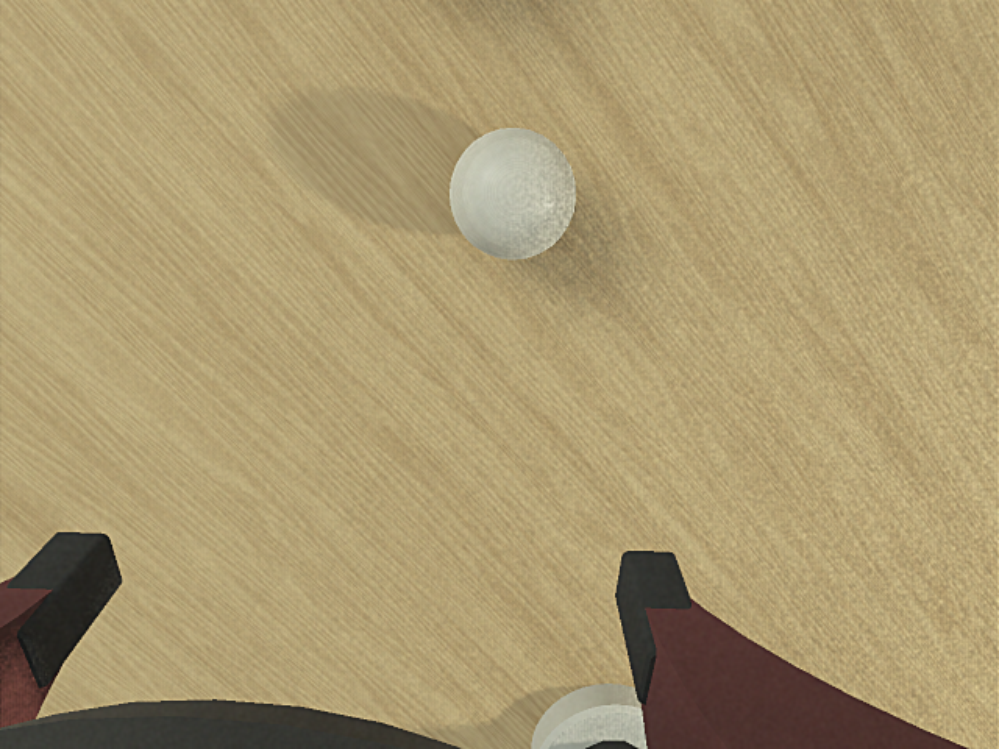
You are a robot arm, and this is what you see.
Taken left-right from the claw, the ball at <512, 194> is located 3 centimeters right.
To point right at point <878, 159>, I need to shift 21 centimeters right and 3 centimeters up.
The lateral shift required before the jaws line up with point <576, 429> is 6 centimeters right.
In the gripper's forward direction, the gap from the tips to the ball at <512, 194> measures 18 centimeters.
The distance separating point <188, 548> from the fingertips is 29 centimeters.
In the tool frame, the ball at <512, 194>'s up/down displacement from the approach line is 3 centimeters up.
